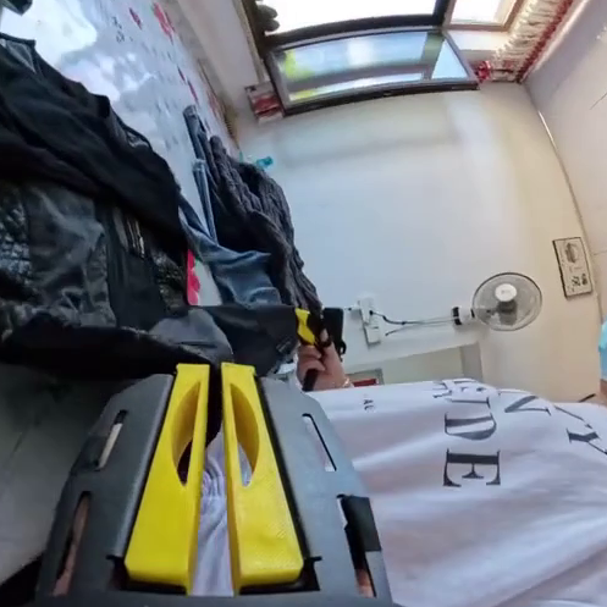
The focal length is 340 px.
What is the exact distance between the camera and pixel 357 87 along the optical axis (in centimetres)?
239.2

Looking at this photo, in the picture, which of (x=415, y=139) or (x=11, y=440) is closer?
(x=11, y=440)

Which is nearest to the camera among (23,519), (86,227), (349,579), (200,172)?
(349,579)

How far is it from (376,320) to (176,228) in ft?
6.692

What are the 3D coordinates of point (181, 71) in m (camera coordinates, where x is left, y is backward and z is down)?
(0.481, -1.331, -1.083)

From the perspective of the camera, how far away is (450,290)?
2508 mm

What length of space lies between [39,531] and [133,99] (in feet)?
2.881

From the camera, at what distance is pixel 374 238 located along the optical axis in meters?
2.538

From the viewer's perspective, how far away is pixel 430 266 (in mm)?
2519

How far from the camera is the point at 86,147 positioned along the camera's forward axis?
39.0cm

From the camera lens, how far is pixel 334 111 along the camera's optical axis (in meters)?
2.525

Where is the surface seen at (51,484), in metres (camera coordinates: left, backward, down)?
(0.216, -0.215, 0.154)

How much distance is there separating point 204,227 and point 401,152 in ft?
6.977

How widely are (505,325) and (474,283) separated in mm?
392

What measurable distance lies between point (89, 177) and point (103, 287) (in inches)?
6.15

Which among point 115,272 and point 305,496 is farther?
point 115,272

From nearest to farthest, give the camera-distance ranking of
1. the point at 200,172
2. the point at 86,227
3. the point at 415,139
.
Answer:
the point at 86,227 < the point at 200,172 < the point at 415,139

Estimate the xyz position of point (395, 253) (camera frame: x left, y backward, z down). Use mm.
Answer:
(-675, -2530, -373)

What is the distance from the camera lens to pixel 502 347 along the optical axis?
2498 mm

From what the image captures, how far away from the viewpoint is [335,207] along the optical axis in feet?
8.370

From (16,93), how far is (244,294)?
898 millimetres

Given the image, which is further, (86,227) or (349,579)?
(86,227)

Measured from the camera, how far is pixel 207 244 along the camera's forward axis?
0.902 meters
